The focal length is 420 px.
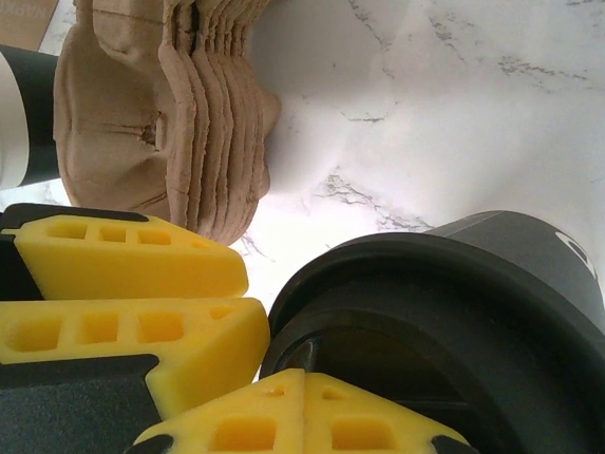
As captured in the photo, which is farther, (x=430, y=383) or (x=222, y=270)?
(x=222, y=270)

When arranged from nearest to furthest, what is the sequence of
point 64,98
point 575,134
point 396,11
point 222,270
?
point 222,270, point 575,134, point 396,11, point 64,98

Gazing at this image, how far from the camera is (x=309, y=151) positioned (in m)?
0.226

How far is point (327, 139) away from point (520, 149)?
9.1cm

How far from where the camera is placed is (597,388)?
68mm

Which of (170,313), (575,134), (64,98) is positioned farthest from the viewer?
(64,98)

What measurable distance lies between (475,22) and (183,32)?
11.6cm

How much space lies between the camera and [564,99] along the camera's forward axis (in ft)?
0.506

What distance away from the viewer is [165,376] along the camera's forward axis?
0.247 ft

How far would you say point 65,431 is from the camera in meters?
0.071

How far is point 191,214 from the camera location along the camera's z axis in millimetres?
173

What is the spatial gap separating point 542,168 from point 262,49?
0.506ft

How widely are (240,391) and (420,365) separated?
3.4 cm

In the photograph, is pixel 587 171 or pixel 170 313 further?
pixel 587 171

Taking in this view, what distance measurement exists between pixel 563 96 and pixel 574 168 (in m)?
0.027

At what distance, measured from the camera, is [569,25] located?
14.9 centimetres

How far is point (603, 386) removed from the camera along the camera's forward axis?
0.219 feet

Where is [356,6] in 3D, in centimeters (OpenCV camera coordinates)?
(2.5, -10.2, 19.4)

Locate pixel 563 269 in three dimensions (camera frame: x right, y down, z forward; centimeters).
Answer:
(7.7, 1.3, 12.1)

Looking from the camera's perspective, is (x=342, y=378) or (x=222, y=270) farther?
(x=222, y=270)

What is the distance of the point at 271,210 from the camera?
0.252 metres

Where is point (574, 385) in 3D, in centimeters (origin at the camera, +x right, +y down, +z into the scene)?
(4.6, 2.7, 7.0)
